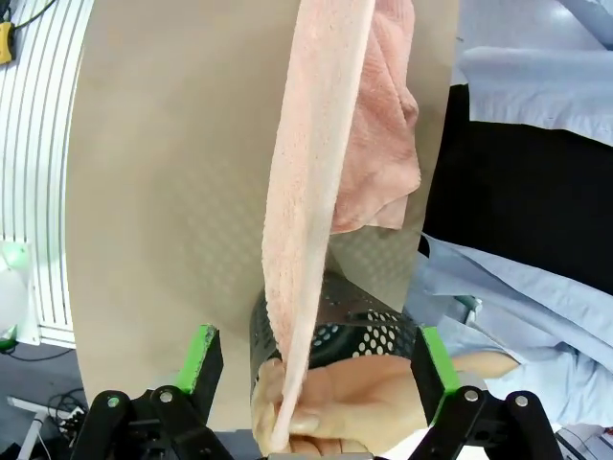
When you look at this photo, can you tell me which of the two, the point at (588,172) or the point at (226,377), is positioned farther away from the camera that took it?
a) the point at (588,172)
b) the point at (226,377)
Answer: b
Please give distance of the point at (505,70) from the point at (217,201).
a) 75.8cm
b) 47.9cm
c) 119.9cm
Answer: b
I need to know which of the point at (505,70) and the point at (171,325) is farther from the camera.
a) the point at (505,70)
b) the point at (171,325)
Answer: b
Tell me how far into the scene the point at (217,201) sits, measured from the camera.
a) 31.4cm
b) 48.6cm
Answer: b
distance from camera to the point at (243,248)?
a) 30.2cm
b) 51.4cm
Answer: b
